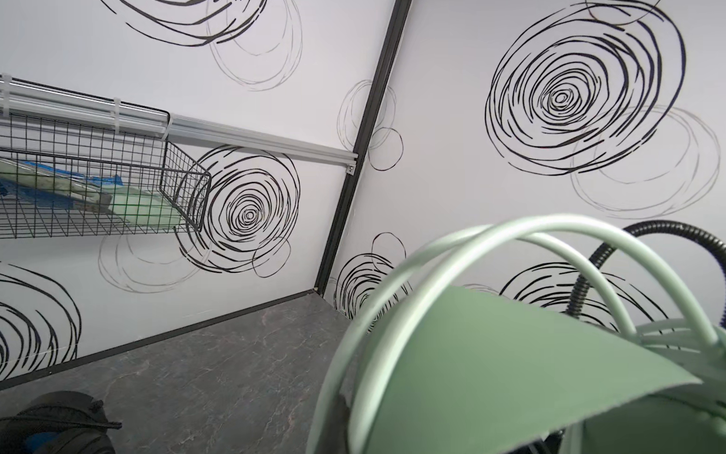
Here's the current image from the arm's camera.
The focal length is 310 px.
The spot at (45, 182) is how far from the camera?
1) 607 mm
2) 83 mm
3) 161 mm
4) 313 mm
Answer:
4) 313 mm
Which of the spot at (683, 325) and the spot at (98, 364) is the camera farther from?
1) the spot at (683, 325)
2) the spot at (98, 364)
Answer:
2) the spot at (98, 364)
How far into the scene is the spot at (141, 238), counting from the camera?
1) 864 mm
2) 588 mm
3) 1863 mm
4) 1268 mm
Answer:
2) 588 mm
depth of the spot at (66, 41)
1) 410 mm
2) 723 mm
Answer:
1) 410 mm
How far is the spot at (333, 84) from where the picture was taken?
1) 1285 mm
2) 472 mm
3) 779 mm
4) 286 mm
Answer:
3) 779 mm
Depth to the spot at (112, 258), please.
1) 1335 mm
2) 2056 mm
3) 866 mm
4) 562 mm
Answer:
4) 562 mm
